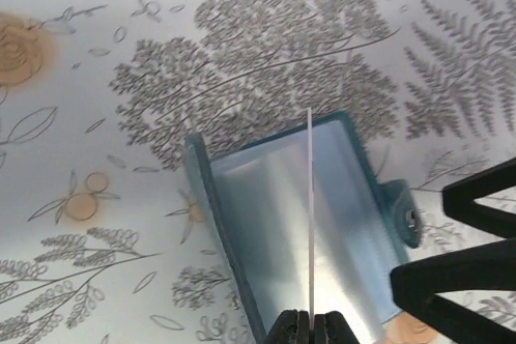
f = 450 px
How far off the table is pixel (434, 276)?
7.4 cm.

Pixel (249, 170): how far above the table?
1.7 cm.

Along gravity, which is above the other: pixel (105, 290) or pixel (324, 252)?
Pixel (324, 252).

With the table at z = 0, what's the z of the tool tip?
10.4 cm.

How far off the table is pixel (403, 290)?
5.8 cm.

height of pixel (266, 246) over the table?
2.0 cm.

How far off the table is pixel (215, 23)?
0.0 cm.

